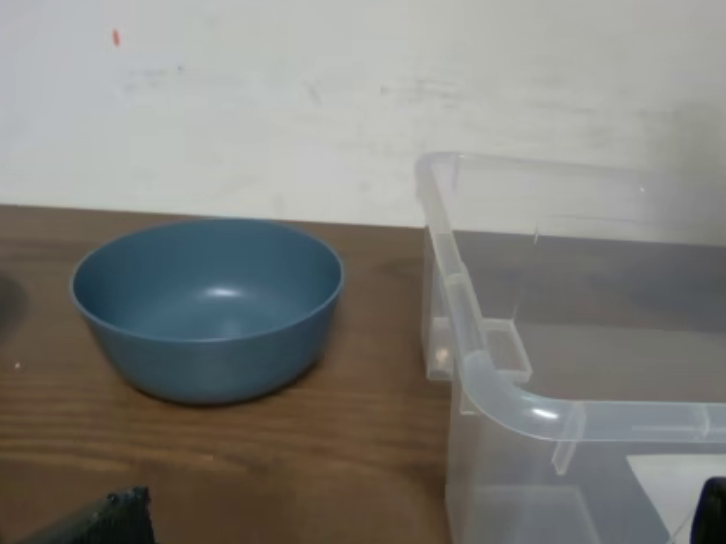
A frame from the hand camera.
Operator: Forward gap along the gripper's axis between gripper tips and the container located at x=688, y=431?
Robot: 71 millimeters from the fingertips.
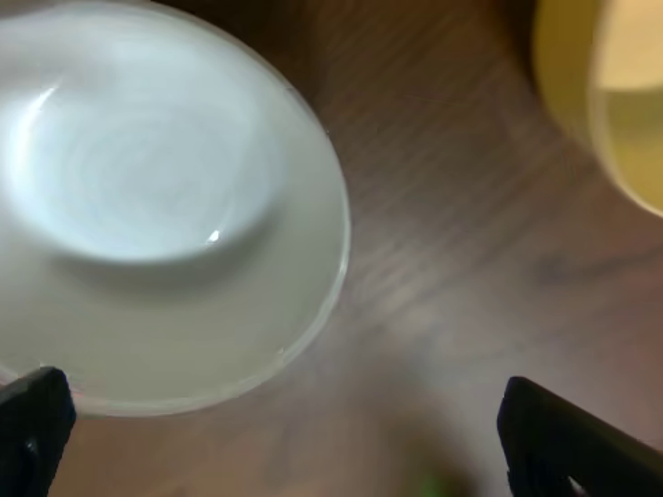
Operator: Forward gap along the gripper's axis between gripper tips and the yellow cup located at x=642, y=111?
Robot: 95 millimeters from the fingertips.
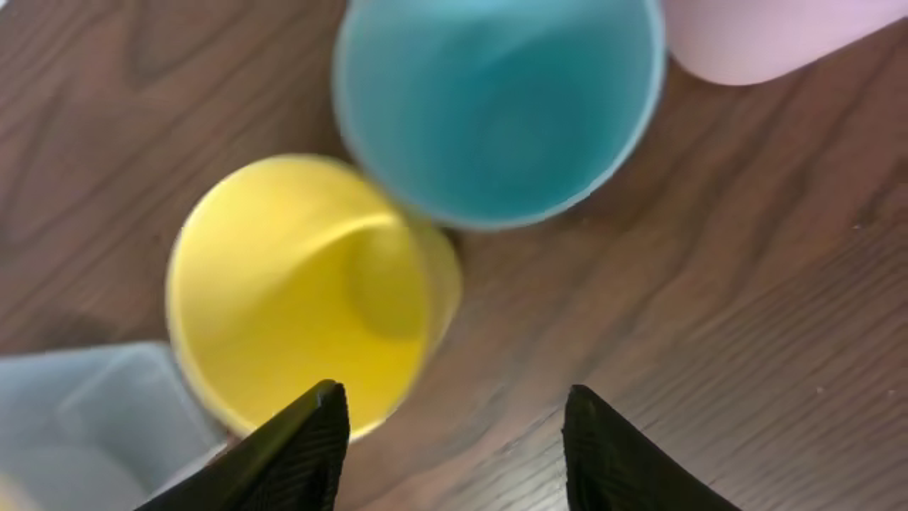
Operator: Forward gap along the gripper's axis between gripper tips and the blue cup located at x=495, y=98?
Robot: 122 millimeters from the fingertips.
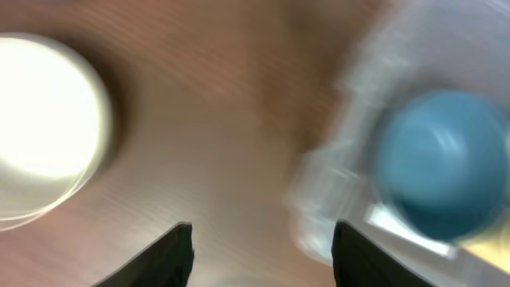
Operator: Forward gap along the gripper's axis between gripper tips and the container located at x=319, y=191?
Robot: 210 millimeters from the fingertips.
